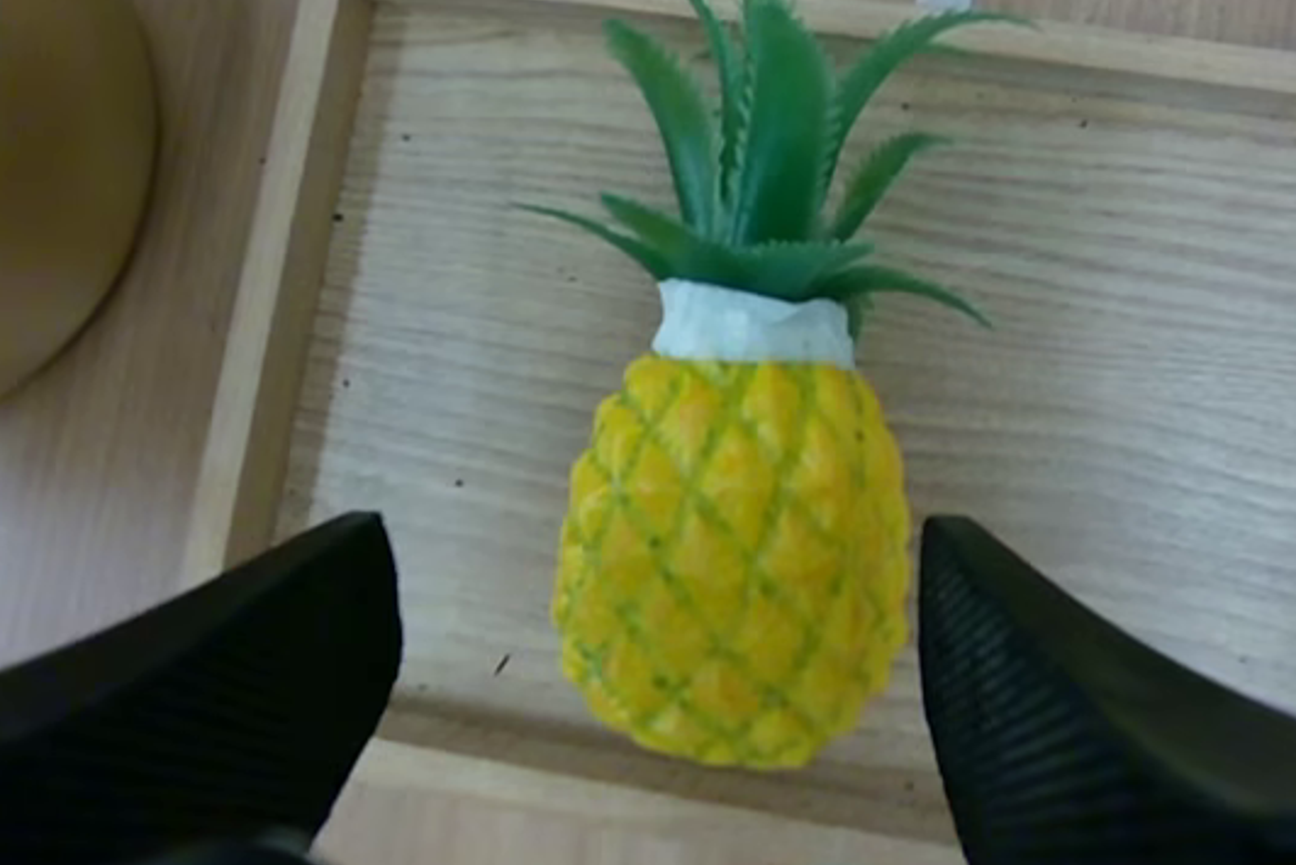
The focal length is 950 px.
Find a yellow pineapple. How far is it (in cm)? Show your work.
Location: (736, 549)
Edges: (641, 743), (811, 35)
Size in pixels = √((811 - 641)² + (743 - 35)²) = 728 px
Physical size ≈ 10.5 cm
Depth = focal length × physical size / size in pixels = 950 × 10.5 / 728 = 13.7 cm
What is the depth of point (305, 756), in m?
0.094
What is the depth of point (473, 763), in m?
0.173
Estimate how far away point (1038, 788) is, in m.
0.078
